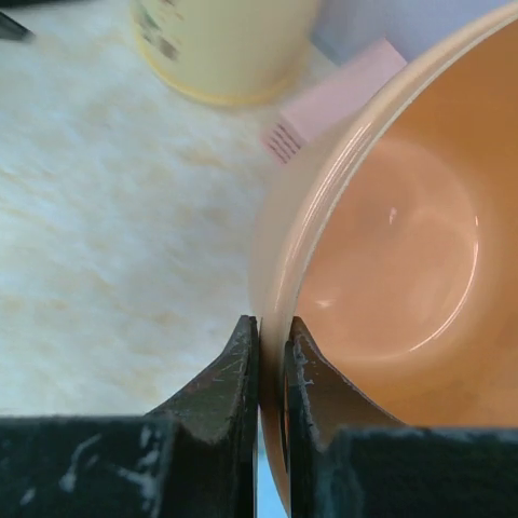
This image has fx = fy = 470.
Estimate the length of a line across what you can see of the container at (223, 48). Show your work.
Actual size: about 20.7 cm
Edge pixels: (141, 52), (305, 52)
Size in pixels = 305 - 141 = 164 px
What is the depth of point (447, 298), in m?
0.237
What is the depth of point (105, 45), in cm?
60.0
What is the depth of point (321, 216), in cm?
11.8
